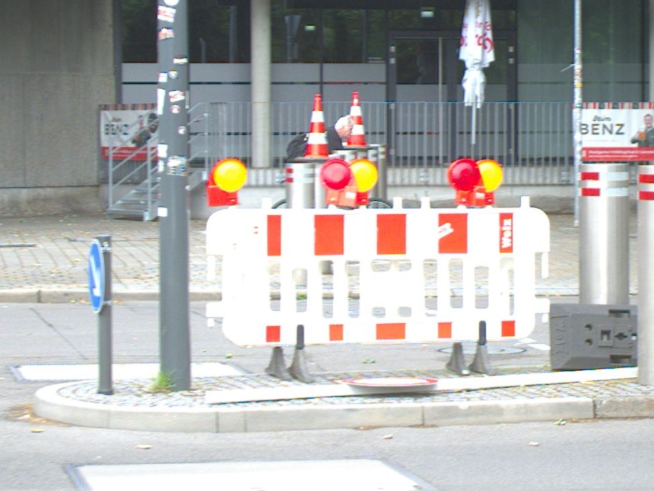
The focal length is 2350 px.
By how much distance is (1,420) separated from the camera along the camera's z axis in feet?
43.9

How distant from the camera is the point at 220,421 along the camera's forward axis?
12.7 m

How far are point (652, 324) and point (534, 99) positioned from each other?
3027 centimetres

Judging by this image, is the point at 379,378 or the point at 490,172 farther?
the point at 490,172

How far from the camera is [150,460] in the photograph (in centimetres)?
1197

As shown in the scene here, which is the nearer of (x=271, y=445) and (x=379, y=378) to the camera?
(x=271, y=445)

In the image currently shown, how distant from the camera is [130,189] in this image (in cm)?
4307

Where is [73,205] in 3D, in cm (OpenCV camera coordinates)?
(-456, -70, 4242)

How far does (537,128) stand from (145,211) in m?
8.73

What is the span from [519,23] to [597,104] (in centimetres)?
279

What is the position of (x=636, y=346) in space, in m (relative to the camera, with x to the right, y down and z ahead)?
(1.93, 0.63, 14.66)

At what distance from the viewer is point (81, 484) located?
11.0 metres

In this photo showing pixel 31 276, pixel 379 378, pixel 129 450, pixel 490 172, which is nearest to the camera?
pixel 129 450

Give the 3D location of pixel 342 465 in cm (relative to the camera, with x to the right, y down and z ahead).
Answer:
(8, 109, 1175)

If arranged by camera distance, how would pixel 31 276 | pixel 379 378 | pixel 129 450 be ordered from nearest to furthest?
pixel 129 450 → pixel 379 378 → pixel 31 276

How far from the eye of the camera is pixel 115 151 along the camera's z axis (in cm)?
4306

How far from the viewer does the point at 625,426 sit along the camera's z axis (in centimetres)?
1316

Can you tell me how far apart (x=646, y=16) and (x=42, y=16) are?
38.6 feet

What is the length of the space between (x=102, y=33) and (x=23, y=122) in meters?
2.36

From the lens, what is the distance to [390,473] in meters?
11.5

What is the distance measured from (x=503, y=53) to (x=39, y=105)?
835cm

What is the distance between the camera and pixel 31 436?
12.7m
